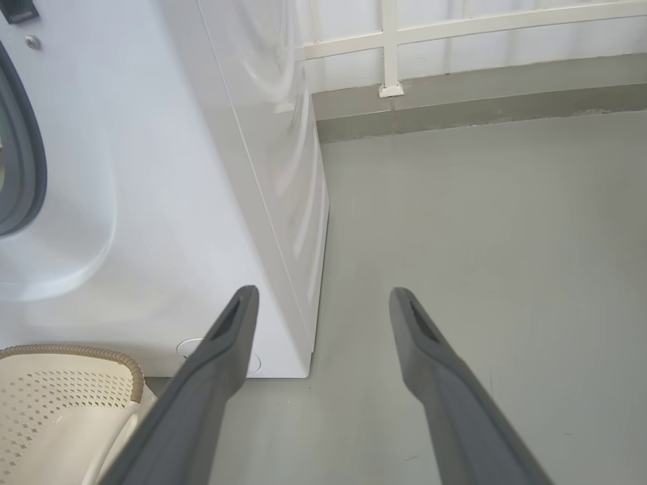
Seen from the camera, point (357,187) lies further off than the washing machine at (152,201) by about 47.8 cm.
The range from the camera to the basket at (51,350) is 37.1 cm.
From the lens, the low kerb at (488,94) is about 78.7 cm away.
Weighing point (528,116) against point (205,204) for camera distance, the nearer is point (205,204).
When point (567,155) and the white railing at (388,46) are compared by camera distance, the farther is the white railing at (388,46).
